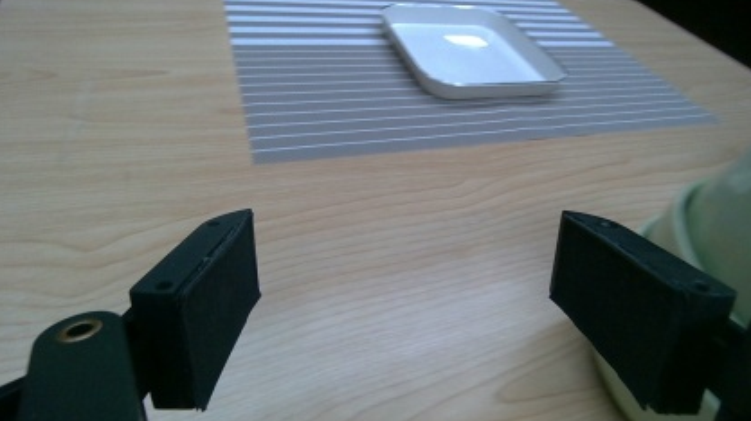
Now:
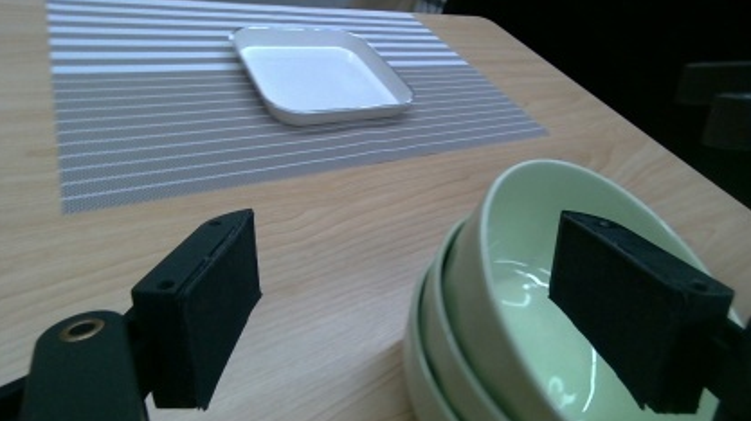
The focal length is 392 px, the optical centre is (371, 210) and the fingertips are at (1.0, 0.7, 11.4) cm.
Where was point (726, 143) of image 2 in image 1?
out of view
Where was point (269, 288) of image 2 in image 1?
[438, 249]
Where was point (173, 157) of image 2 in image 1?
[339, 121]
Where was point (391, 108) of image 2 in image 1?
[542, 86]
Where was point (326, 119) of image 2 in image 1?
[476, 94]
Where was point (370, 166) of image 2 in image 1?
[522, 142]
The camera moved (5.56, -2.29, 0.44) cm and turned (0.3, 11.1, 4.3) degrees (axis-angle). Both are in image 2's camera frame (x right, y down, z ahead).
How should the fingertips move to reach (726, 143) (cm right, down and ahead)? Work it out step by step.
Same point in image 1: out of view, so can't triangulate
Depth ≈ 17.7 cm
Right of the camera ≈ 16.2 cm
Down from the camera ≈ -3.1 cm
From the fingertips = (right, down, depth) − fingertips = (16.2, -3.1, 17.7) − (1.0, 0.7, 11.4) = (15.2, -3.8, 6.3) cm
If I closed now, would that point be between the fingertips? no
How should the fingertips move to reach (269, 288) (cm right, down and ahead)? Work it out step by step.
Same point in image 1: (438, 249)
Lens distortion: small
Without the rotation = (438, 249) rotated by (-0.3, -11.1, -4.3) degrees = (364, 248)
Disparity in x = 364 − 269 = 95 px
Pixels from centre = 364 − 371 = -7 px
Depth = (focal length × move right − pixels from centre × move ahead) ÷ disparity = (392 × 5.56 − (-7) × 0.44) ÷ 95 = (2179.52 − (-3.08)) ÷ 95 = 2182.6 ÷ 95 = 23.0 cm
Right of the camera = (x − centre x) × depth ÷ focal length = (269 − 371) × 23.0 ÷ 392 = -6.0 cm
Down from the camera = (y − centre y) × depth ÷ focal length = (288 − 210) × 23.0 ÷ 392 = 4.6 cm
From the fingertips = (right, down, depth) − fingertips = (-6.0, 4.6, 23.0) − (1.0, 0.7, 11.4) = (-7.0, 3.9, 11.6) cm
If I closed now, would that point be between the fingertips? no
